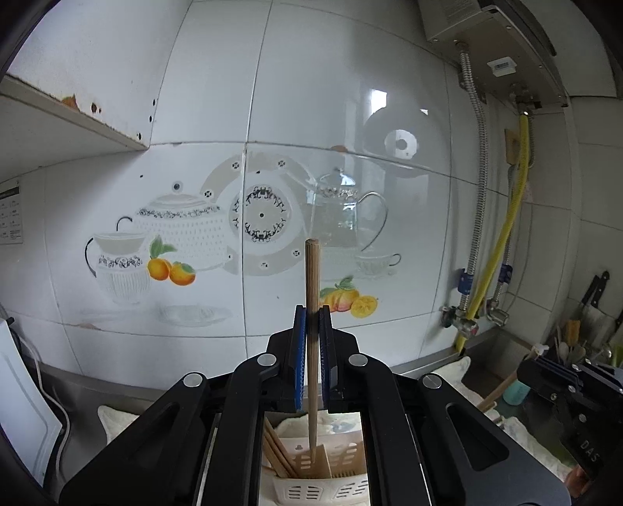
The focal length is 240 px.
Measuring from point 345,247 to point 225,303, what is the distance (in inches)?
6.96

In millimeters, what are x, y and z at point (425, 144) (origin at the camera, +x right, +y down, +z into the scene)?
(180, -173, 329)

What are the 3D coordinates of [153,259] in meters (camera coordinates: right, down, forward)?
(-0.199, 0.009, 0.250)

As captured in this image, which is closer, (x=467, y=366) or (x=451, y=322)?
(x=451, y=322)

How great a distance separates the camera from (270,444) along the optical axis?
203 millimetres

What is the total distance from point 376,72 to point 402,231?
251 millimetres

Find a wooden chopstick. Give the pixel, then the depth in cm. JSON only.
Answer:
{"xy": [312, 295], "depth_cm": 11.6}

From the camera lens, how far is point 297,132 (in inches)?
10.68

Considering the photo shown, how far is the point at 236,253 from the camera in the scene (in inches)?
11.11

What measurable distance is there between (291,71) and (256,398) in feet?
1.105

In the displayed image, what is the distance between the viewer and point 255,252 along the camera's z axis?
0.948 ft

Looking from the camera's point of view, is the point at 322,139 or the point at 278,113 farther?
the point at 322,139

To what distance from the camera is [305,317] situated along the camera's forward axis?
0.372 feet

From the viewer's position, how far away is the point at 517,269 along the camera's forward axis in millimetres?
477

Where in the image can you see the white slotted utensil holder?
(312, 486)

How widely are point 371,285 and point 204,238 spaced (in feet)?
0.793

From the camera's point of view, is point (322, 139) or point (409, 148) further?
point (409, 148)

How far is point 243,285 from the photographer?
0.961 ft

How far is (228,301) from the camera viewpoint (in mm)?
291
